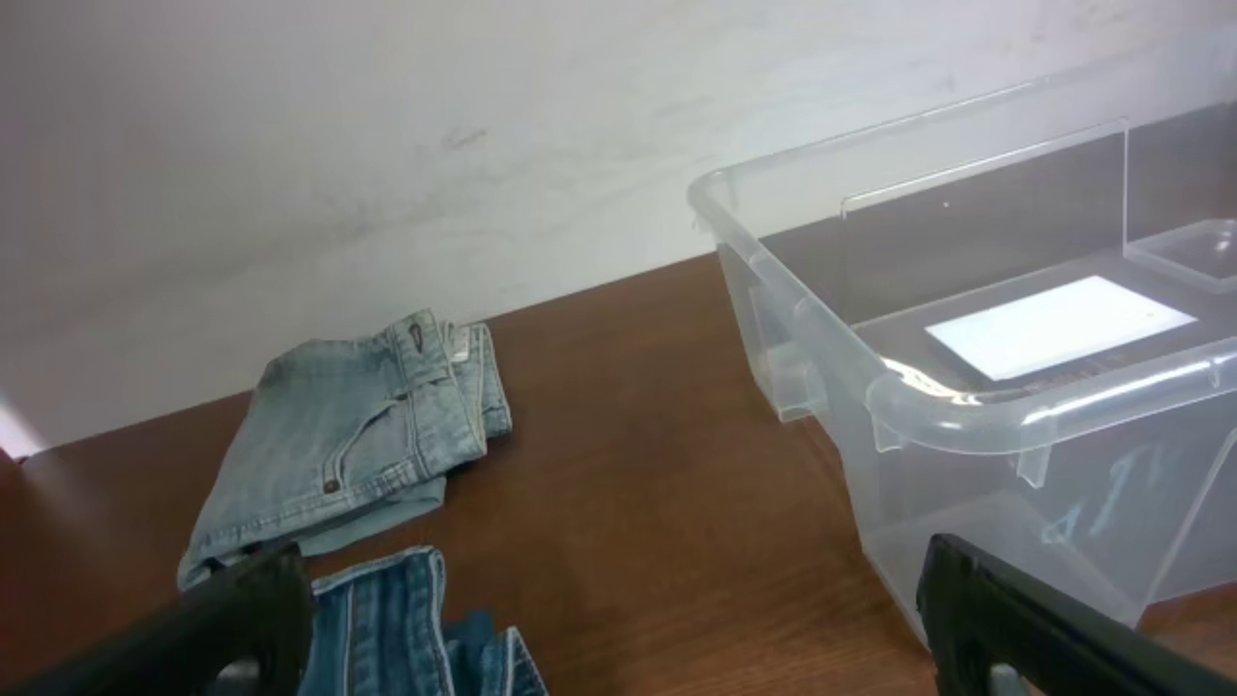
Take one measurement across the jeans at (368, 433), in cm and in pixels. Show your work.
Actual size: about 19.5 cm
Opposite edges: (219, 474), (502, 397)
Apparent size = sqrt((502 - 219)^2 + (474 - 397)^2) = 293 px
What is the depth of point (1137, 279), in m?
0.409
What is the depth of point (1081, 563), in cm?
19.8
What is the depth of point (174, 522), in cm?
45.9
